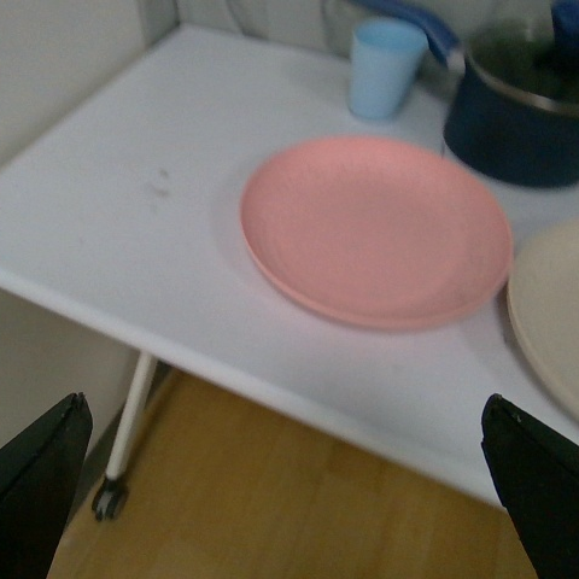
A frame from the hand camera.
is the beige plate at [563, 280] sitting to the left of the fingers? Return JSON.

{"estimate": false}

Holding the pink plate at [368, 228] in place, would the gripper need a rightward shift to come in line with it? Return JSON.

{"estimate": true}

